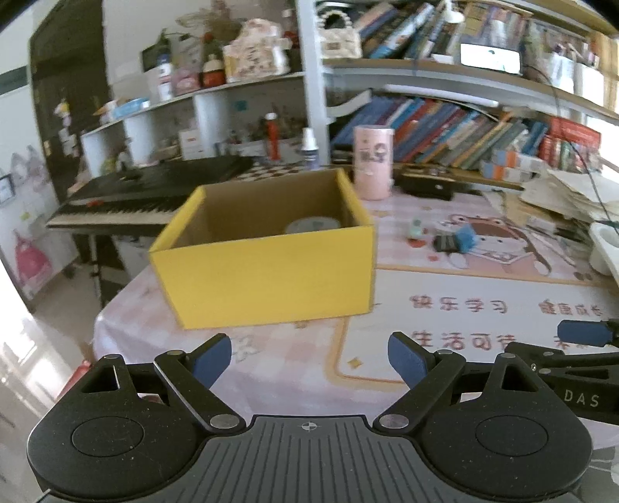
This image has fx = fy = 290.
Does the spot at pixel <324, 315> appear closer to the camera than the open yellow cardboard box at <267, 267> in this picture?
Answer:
No.
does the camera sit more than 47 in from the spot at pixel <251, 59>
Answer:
No.
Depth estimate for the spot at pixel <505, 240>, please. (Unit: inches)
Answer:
Maybe 18.2 in.
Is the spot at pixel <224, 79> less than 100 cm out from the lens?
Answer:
Yes.
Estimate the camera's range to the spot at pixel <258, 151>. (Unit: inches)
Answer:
It's 35.8 in away.
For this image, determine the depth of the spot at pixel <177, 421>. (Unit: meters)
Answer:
0.057 m from the camera.
